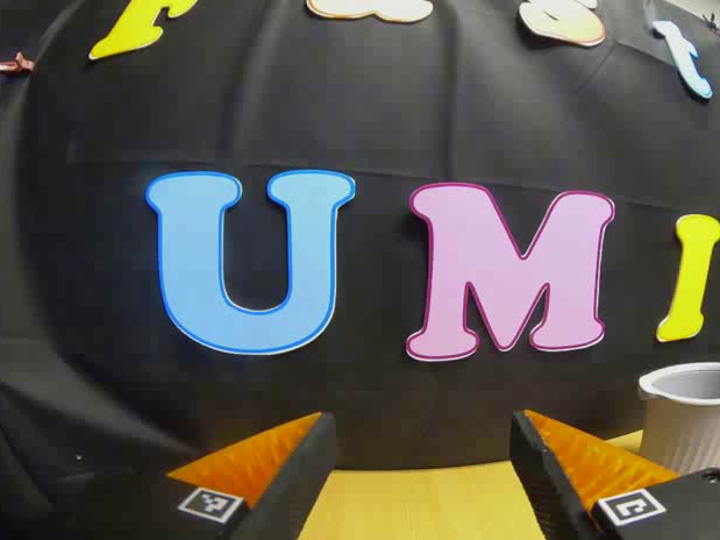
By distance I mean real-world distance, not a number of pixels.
A straight line from the spot at x=647, y=248 to the spot at x=489, y=250 would be 309 mm long.
A straight line from the spot at x=590, y=308 to the spot at x=410, y=416 would be 346 mm long.
A straight line from the spot at x=528, y=456 to the spot at x=663, y=18 would be 1078 mm long.
From the look of it, the spot at x=647, y=248 is 499 mm from the camera.
In camera coordinates, the spot at x=489, y=250 has a depth of 497 mm.
From the viewpoint of this photo, the spot at x=590, y=308 is 506 mm away.
Relative to the spot at x=528, y=456, the spot at x=410, y=416 is further back by 440 mm.
In this image, the depth of the spot at x=663, y=18 is roughly 464 mm.
